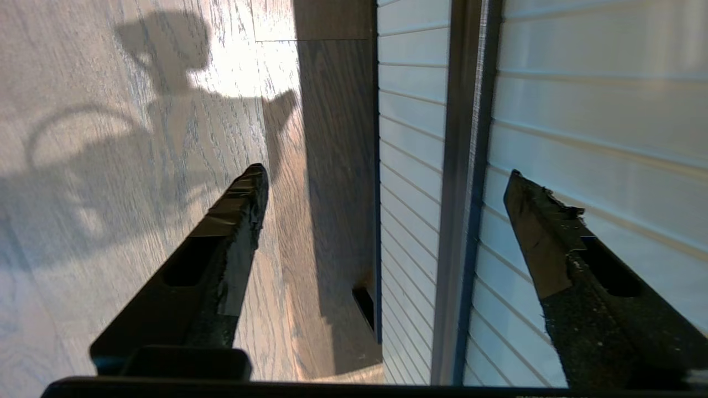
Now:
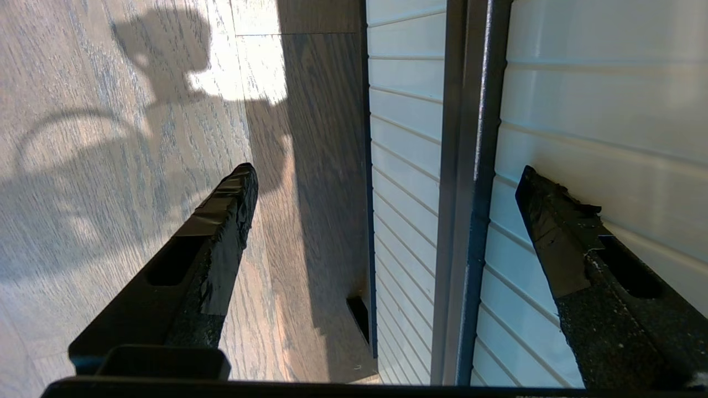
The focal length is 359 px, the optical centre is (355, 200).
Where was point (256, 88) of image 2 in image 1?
[273, 90]
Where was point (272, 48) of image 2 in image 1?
[289, 53]
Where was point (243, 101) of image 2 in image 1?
[261, 102]
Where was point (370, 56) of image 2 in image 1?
[380, 62]
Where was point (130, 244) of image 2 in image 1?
[154, 233]
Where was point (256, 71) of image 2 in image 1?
[273, 74]
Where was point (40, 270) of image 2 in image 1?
[71, 255]
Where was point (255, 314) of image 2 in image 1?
[267, 302]
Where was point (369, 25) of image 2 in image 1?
[380, 35]
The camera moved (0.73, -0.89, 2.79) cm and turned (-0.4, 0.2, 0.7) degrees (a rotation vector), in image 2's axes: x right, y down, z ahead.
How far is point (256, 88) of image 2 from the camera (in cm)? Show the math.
Match in image 1: (273, 90)
Lens distortion: small
With the camera's turn undone = (273, 90) rotated by (0.4, -0.2, -0.7) degrees = (270, 88)
Disparity in x = 270 - 256 = 14 px
Pixels from centre = 270 - 355 = -85 px
Depth = (focal length * move right - pixels from centre * move ahead) / disparity = (359 * 0.73 - (-85) * 2.79) / 14 = (262.07 - (-237.15)) / 14 = 499.22 / 14 = 35.7 cm
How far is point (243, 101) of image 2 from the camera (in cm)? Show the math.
Match in image 1: (261, 102)
Lens distortion: small
With the camera's turn undone = (261, 102) rotated by (0.4, -0.2, -0.7) degrees = (258, 100)
Disparity in x = 258 - 243 = 15 px
Pixels from centre = 258 - 355 = -97 px
Depth = (focal length * move right - pixels from centre * move ahead) / disparity = (359 * 0.73 - (-97) * 2.79) / 15 = (262.07 - (-270.63)) / 15 = 532.7 / 15 = 35.5 cm
